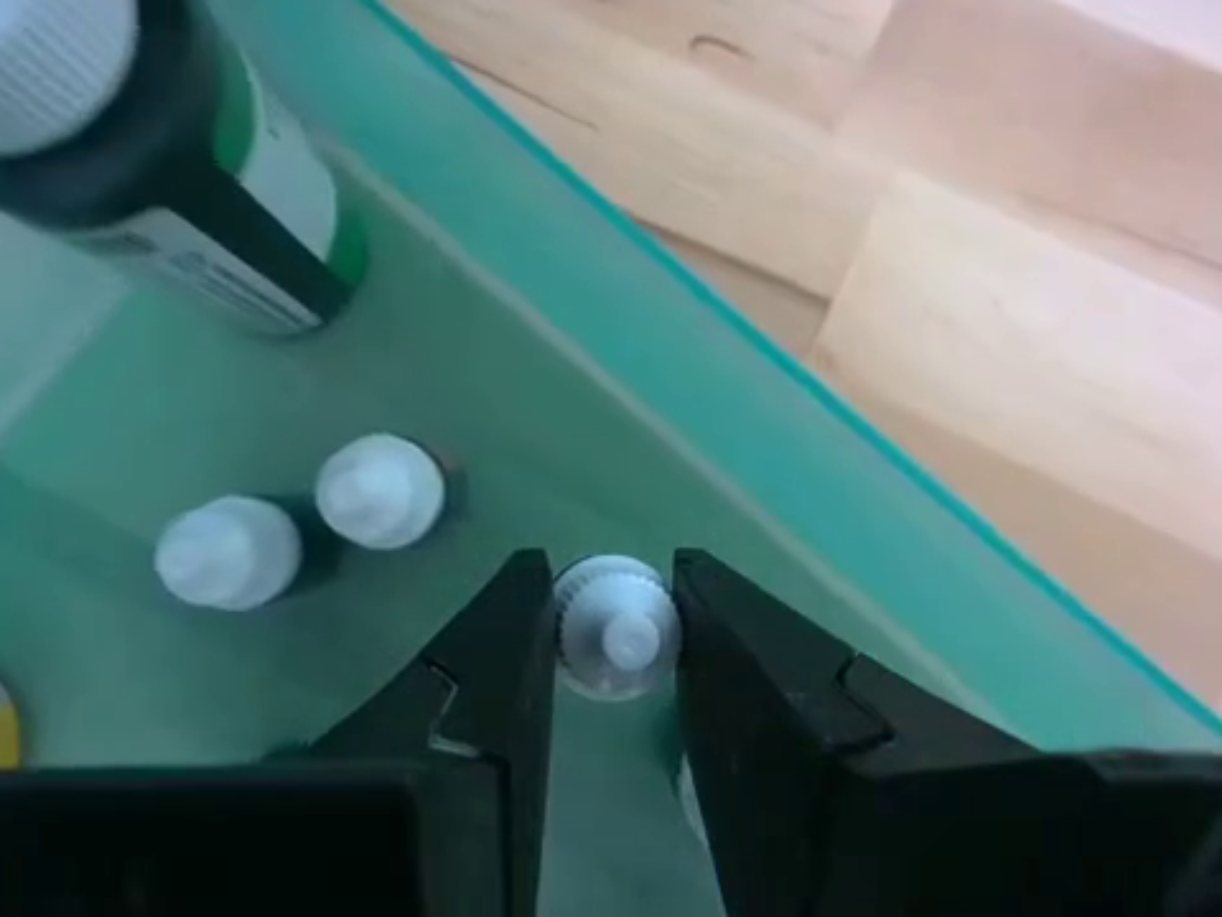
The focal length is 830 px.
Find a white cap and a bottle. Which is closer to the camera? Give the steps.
White cap: pixel (232, 546), depth ≈ 12.0 cm
Bottle: pixel (85, 110), depth ≈ 8.1 cm
Depths: 8.1 < 12.0
Closer to the camera: bottle
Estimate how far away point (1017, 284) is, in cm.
16.0
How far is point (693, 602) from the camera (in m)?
0.096
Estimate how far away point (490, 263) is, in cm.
16.4
